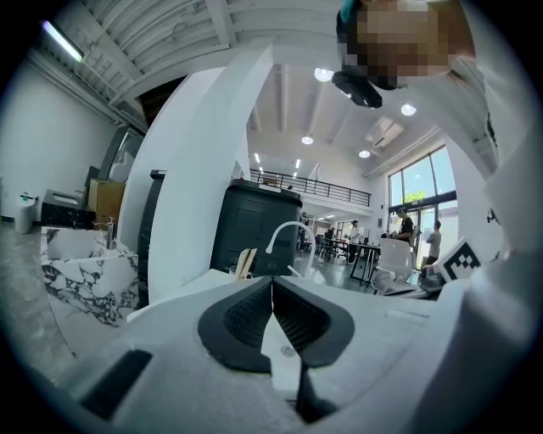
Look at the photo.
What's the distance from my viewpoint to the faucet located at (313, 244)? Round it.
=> The camera is 0.52 metres from the faucet located at (313, 244).
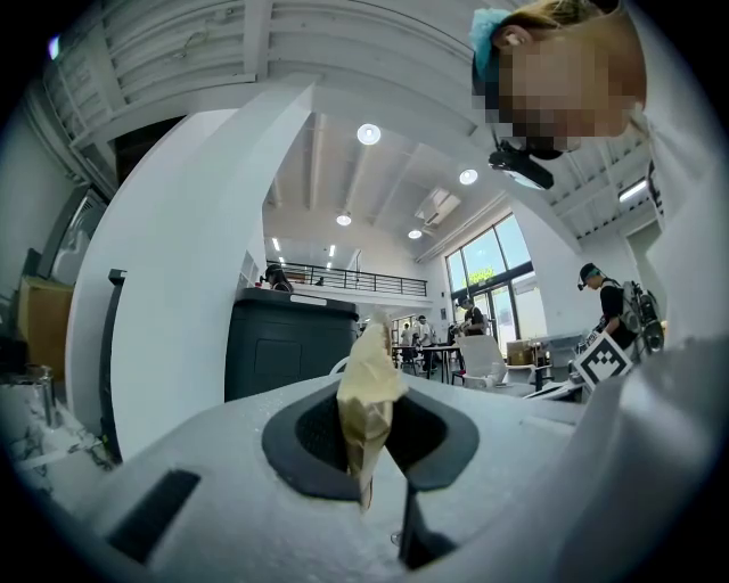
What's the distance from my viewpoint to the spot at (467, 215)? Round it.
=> The camera is 4.80 metres from the spot at (467, 215).
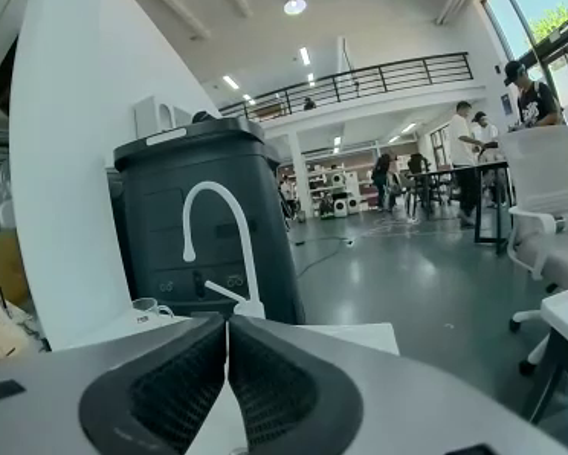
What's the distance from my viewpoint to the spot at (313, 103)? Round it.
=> The camera is 4.98 metres from the spot at (313, 103).
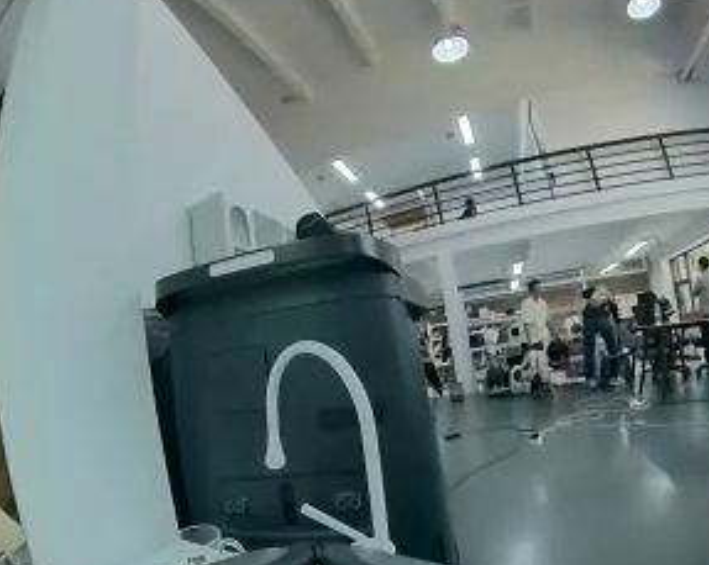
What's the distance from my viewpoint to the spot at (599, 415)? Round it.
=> The camera is 2.87 metres from the spot at (599, 415).
